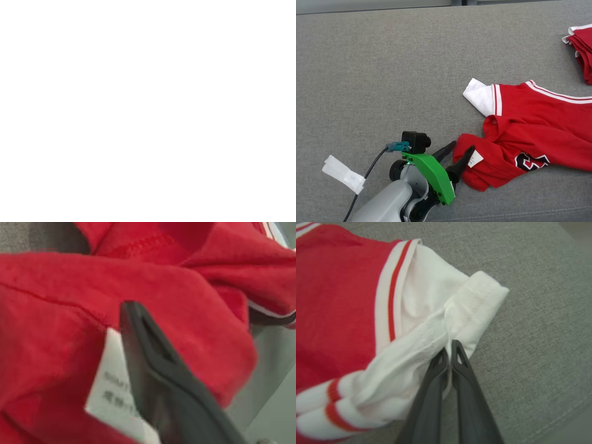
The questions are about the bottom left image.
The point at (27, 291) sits 11 centimetres from the camera.
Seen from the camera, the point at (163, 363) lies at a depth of 8 centimetres.
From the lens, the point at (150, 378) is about 8 centimetres away.
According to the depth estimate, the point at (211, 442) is 7 centimetres from the camera.
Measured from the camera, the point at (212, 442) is 7 centimetres away.
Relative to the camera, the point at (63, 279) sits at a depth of 11 centimetres.
